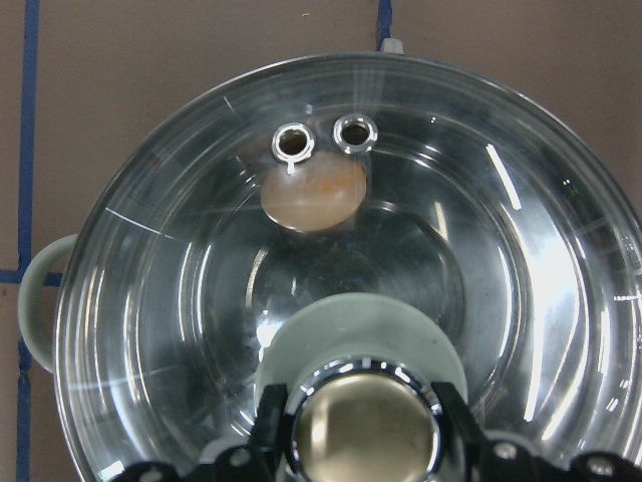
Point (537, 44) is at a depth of 312 mm.
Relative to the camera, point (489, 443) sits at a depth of 114 mm.
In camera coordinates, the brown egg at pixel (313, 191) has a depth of 242 mm.
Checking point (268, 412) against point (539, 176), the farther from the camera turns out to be point (539, 176).
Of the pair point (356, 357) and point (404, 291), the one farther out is point (404, 291).
